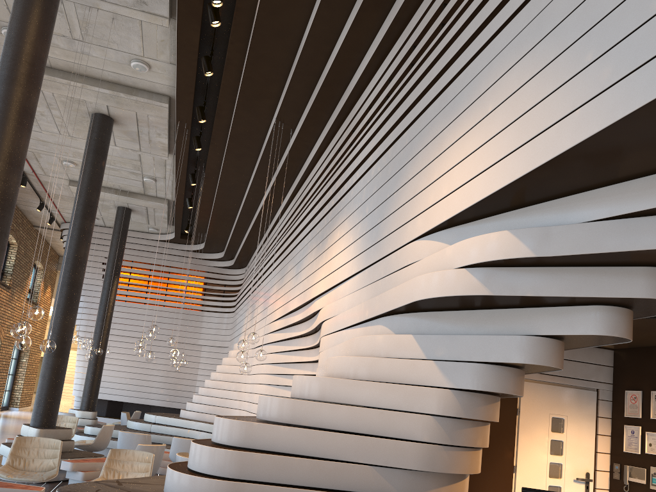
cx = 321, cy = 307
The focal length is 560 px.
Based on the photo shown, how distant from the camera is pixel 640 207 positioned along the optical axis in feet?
8.96

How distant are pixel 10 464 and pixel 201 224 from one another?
950cm

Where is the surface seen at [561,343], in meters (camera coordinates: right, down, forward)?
(1.46, 0.22, 3.43)

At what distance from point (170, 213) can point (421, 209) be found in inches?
484

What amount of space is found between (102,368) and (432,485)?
12.3 m

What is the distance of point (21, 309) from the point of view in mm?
18601

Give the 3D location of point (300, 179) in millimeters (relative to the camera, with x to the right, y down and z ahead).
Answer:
(-356, -2142, 9449)

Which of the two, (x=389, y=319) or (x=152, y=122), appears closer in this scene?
(x=389, y=319)

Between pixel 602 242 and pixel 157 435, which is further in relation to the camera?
pixel 157 435

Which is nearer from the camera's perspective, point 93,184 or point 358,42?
point 358,42

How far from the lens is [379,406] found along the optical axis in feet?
12.5

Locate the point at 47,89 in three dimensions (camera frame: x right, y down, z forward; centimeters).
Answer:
(-440, -349, 906)

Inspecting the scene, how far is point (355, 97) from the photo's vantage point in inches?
266

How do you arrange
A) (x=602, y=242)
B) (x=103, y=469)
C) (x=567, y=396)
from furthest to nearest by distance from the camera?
(x=103, y=469), (x=567, y=396), (x=602, y=242)

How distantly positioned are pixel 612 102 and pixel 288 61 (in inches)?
217

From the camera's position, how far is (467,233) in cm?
366

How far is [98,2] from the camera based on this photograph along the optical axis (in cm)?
680

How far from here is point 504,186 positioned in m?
3.09

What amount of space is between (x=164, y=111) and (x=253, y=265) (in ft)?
20.3

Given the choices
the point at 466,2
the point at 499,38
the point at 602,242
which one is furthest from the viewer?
the point at 466,2

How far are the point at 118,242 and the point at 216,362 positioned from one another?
183 inches

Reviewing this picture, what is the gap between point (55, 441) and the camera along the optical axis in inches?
280

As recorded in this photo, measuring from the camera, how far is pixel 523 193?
10.3 ft
